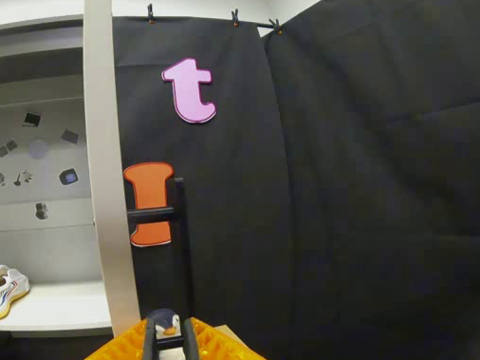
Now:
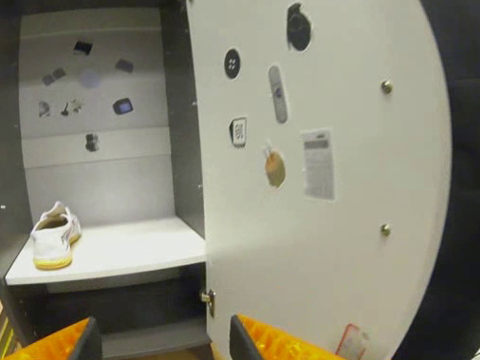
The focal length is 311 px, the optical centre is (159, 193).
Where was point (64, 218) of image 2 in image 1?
[4, 279]
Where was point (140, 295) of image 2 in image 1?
[83, 348]
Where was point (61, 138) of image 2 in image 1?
[14, 206]
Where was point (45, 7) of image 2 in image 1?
out of view
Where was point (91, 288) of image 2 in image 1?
[43, 338]
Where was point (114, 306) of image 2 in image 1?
[56, 356]
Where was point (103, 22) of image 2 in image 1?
[52, 93]
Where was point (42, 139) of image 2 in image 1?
out of view
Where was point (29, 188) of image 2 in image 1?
out of view
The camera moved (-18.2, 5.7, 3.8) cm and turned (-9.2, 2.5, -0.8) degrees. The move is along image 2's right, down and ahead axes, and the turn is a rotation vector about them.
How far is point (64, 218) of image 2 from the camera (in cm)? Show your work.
Match in image 1: (4, 279)
Lens distortion: too large to triangulate
Estimated depth: about 56.4 cm
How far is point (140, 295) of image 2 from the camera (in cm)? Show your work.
Match in image 1: (83, 348)
Lens distortion: too large to triangulate
Estimated depth: about 67.7 cm
